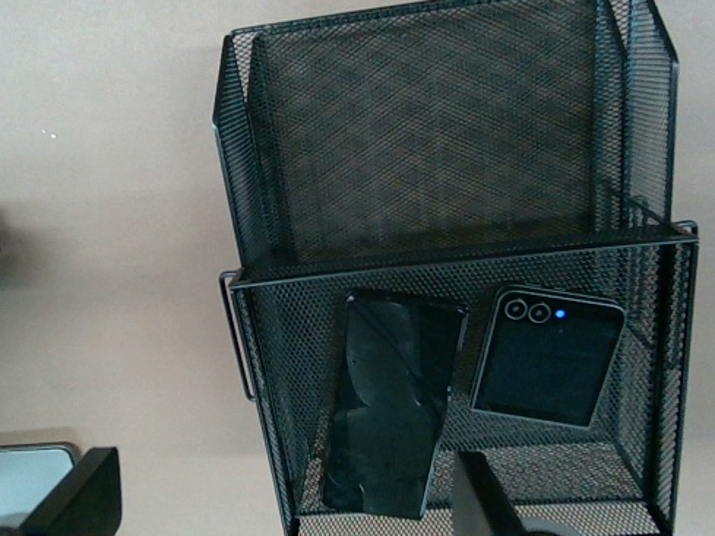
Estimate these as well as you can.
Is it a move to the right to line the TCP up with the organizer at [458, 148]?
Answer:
yes
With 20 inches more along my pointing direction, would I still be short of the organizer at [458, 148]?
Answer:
no
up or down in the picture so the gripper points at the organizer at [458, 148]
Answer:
up
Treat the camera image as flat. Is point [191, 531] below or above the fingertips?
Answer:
below
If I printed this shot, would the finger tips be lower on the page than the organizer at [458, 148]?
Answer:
yes
